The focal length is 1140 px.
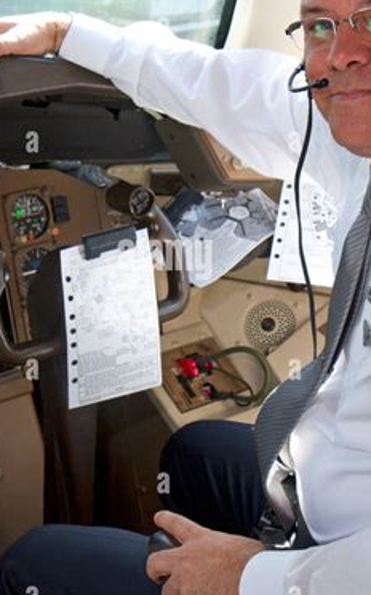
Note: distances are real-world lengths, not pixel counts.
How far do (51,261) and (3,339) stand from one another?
0.21 metres

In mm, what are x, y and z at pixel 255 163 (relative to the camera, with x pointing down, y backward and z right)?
(-287, -2456, 149)

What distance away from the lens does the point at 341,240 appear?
6.55 feet

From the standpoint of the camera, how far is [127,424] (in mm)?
2844

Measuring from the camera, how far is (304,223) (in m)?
2.81

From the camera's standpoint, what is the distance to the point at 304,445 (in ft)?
5.85

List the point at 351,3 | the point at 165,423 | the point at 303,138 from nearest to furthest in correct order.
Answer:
the point at 351,3
the point at 303,138
the point at 165,423

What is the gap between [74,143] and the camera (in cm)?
265

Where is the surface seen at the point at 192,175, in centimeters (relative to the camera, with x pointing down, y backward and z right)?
(-29, -273, 2)

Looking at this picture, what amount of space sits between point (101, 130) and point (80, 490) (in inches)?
35.0

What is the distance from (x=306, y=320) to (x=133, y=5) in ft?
3.11

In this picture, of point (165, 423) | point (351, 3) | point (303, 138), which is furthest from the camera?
point (165, 423)

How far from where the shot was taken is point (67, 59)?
239 cm

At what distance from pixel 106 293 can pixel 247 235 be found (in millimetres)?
529

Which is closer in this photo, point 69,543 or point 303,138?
point 69,543

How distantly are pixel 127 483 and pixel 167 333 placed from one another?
410 millimetres

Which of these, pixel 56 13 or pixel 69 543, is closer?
pixel 69 543

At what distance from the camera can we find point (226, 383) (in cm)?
295

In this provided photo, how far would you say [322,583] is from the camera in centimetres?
148

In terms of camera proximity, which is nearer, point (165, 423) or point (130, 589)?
point (130, 589)

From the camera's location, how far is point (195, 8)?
313cm

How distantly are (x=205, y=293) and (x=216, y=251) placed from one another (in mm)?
252

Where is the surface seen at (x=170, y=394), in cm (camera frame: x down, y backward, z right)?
(24, -287, -4)
